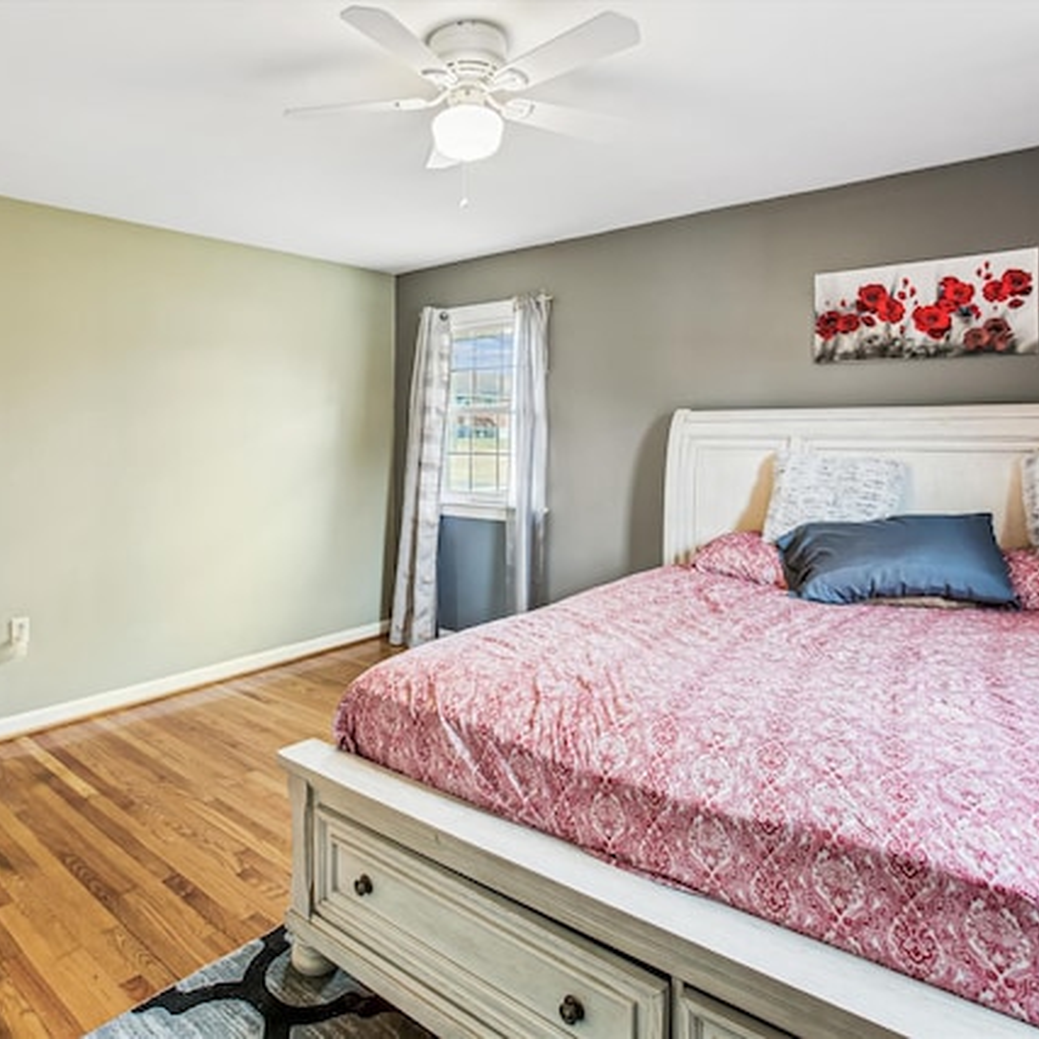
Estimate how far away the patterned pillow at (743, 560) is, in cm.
302.7
